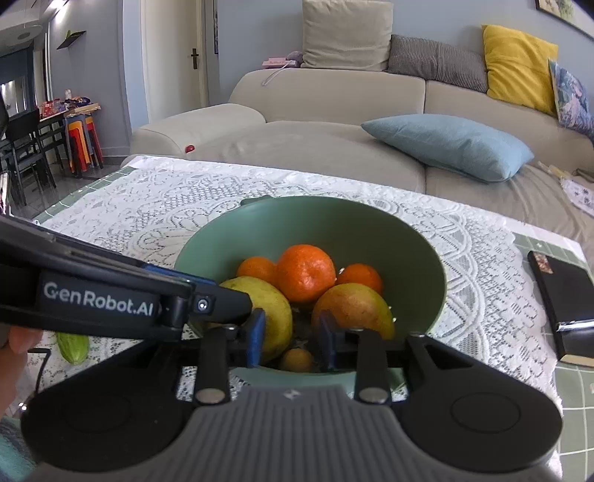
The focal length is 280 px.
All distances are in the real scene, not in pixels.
Going straight from the point at (x=373, y=323) to the point at (x=424, y=312) covers 36mm.
The point at (x=144, y=285) lies at roughly 71mm from the camera.
Seen from the camera, of the point at (x=316, y=57) and the point at (x=373, y=323) the further one is the point at (x=316, y=57).
Of the point at (x=379, y=49) and the point at (x=228, y=153), the camera is closer to the point at (x=228, y=153).
Relative to the camera, the point at (x=310, y=58) sits at a depth of 1147mm.
Measured from the camera, the point at (x=424, y=312) is 171mm away.
The distance from the point at (x=144, y=285) to the point at (x=228, y=153) is 740mm.
